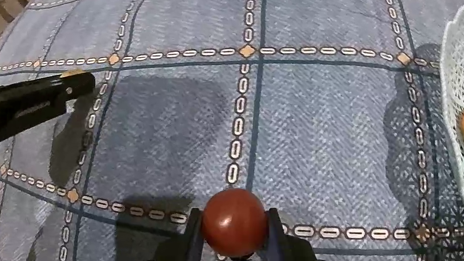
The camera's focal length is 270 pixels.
Q: Teleop here, how wide is the dark brown fruit located at column 233, row 227 so I can set the jaws?
A: About 27 mm.
Q: What distance is the dark brown fruit located at column 233, row 227 from the camera at?
A: About 104 mm.
